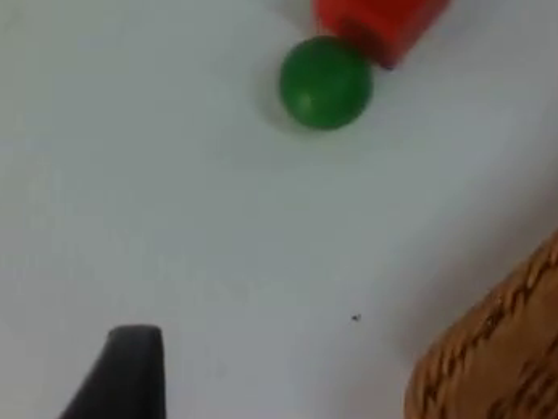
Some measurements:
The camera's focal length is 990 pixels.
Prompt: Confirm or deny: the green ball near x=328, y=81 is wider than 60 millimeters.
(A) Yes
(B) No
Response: (B)

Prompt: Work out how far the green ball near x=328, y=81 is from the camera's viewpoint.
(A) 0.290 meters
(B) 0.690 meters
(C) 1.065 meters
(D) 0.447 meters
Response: (D)

